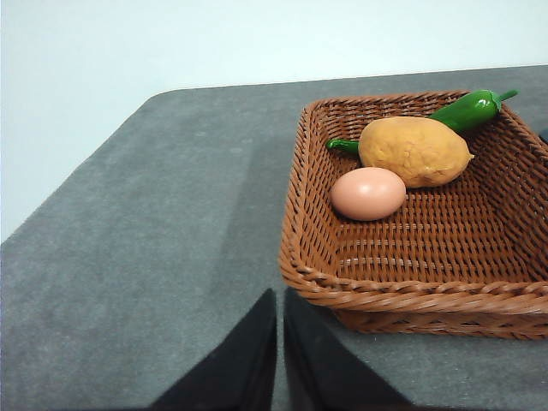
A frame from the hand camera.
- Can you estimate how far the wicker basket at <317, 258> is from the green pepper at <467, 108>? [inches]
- ~8.7 inches
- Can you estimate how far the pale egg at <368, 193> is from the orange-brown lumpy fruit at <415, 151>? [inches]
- ~2.3 inches
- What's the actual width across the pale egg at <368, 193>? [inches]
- 2.4 inches
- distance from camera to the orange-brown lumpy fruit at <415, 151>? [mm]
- Close to 321 millimeters.
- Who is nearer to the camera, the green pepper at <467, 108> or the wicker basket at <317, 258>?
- The wicker basket is closer.
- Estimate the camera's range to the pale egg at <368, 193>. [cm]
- 30.1 centimeters from the camera.
